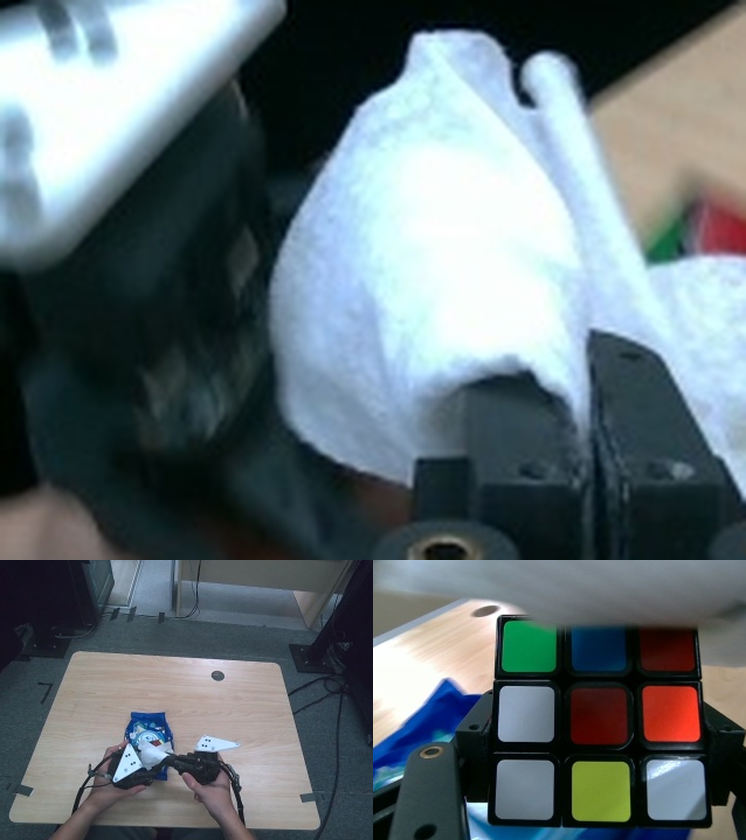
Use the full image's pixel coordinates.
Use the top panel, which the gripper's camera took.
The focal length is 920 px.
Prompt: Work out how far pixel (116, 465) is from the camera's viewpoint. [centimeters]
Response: Around 15.3 cm.

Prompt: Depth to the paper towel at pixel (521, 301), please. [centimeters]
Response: Around 10.0 cm.

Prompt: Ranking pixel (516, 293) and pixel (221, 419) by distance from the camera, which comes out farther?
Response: Pixel (221, 419).

